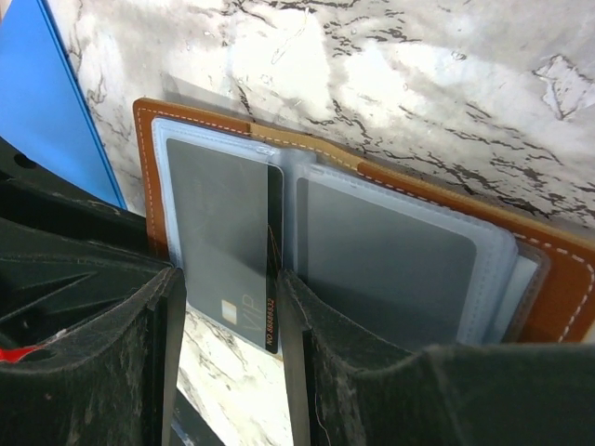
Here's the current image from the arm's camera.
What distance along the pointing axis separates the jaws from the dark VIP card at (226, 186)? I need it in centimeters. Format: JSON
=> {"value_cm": 2}
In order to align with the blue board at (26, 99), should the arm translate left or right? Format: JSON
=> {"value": "left"}
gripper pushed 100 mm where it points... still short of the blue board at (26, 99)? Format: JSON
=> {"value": true}
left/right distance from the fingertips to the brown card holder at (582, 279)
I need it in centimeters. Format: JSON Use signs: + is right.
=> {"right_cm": 7}
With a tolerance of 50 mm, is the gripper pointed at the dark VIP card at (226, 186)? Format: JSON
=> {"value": true}
